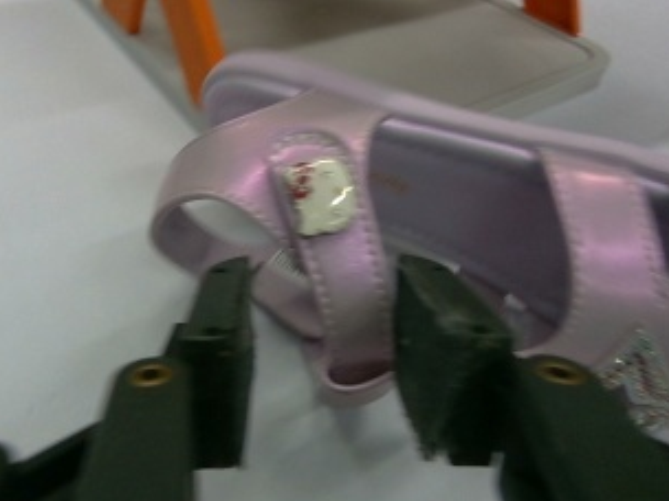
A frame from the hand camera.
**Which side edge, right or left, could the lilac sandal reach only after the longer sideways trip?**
left

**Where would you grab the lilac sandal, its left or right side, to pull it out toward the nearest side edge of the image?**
right

